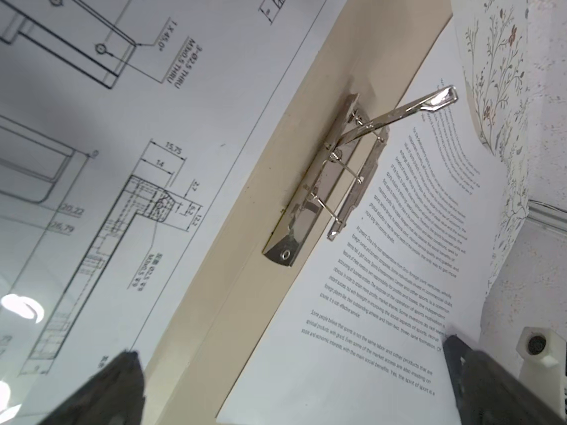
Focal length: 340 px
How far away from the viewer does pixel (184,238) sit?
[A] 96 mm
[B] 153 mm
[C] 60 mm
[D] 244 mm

[B]

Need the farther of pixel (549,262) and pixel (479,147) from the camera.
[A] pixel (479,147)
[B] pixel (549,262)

[B]

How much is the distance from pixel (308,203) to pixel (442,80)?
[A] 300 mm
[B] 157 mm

[B]

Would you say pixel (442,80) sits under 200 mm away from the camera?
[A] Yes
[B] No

[B]

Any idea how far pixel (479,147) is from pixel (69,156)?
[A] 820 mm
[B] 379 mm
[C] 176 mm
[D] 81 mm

[B]

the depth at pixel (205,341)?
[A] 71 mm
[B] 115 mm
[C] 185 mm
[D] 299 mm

[C]

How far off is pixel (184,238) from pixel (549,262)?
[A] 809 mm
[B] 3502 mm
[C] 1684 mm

[A]

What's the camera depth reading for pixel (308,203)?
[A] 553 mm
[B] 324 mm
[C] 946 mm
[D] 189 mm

[D]

